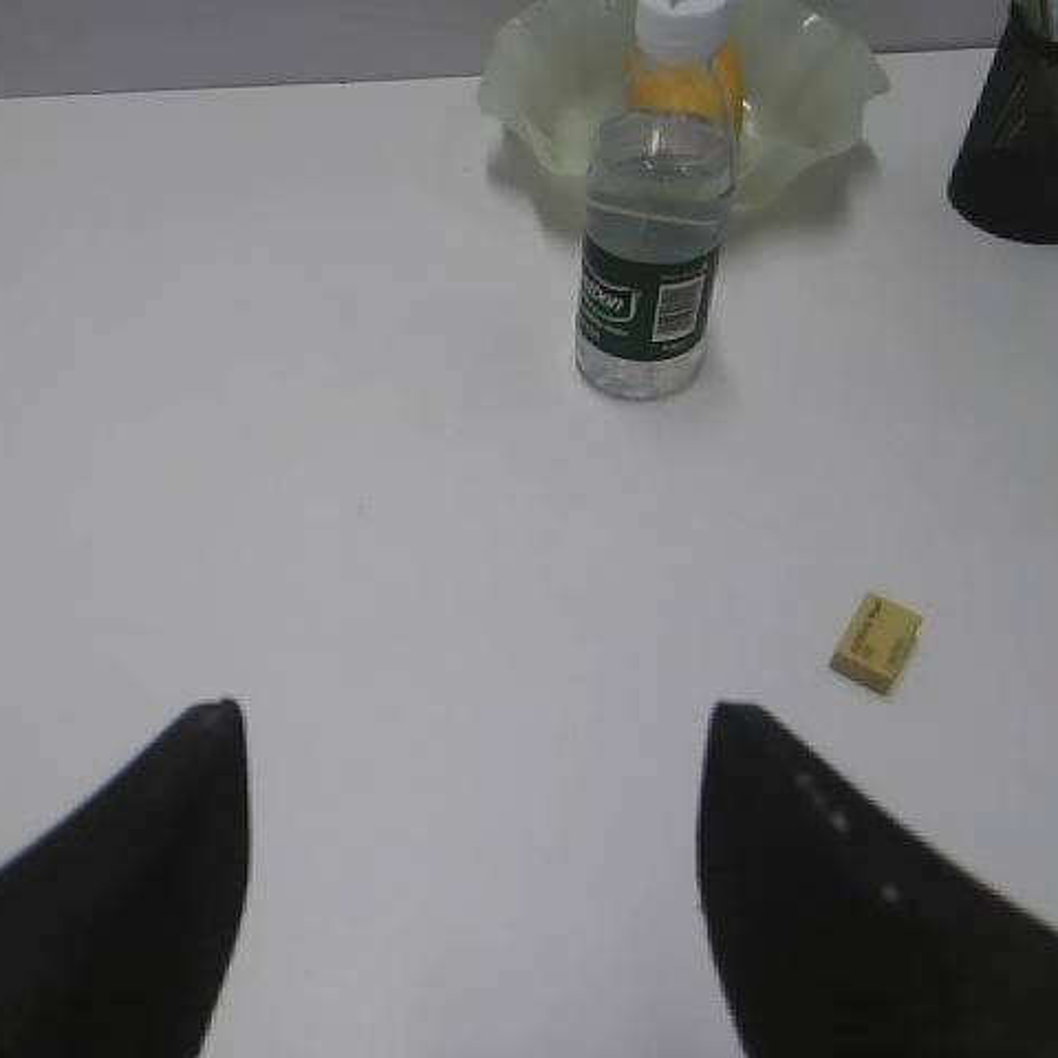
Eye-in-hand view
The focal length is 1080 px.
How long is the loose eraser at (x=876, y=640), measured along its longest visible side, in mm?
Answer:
34 mm
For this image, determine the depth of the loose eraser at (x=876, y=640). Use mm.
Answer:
392 mm
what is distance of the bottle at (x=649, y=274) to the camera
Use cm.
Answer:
44.0 cm
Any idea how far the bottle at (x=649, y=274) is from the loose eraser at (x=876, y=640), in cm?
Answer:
16.6 cm
